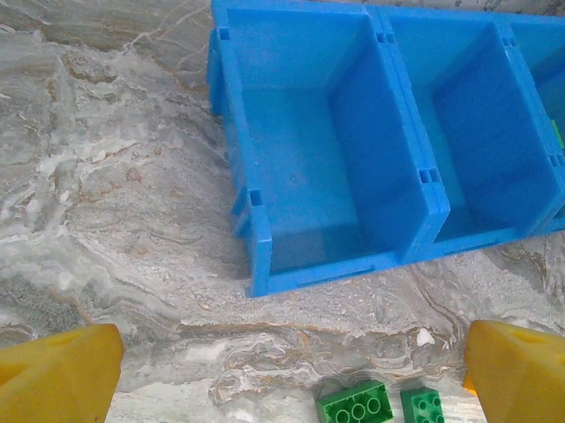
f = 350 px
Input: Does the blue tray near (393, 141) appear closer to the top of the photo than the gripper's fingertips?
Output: yes
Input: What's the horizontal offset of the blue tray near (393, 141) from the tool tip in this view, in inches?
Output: right by 3.5 inches
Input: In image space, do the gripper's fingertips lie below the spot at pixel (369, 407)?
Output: no
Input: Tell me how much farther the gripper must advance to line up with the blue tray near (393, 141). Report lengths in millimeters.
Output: 235 millimeters
